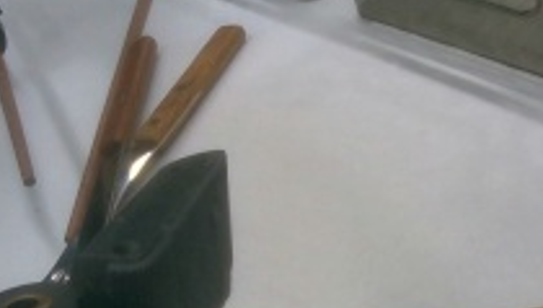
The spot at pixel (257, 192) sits 238 mm from the camera.
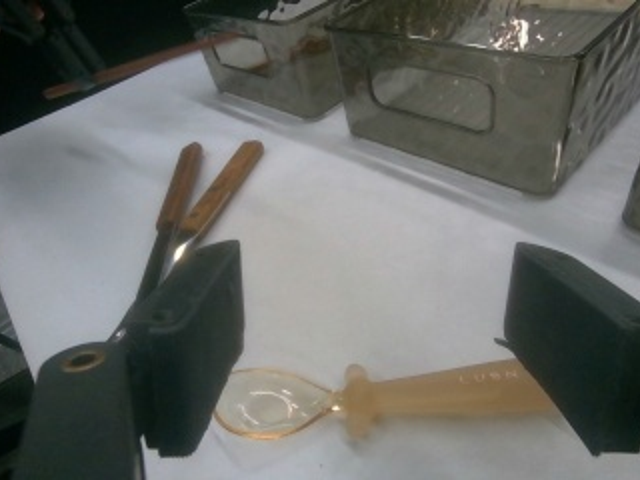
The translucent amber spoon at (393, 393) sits 159 mm from the camera.
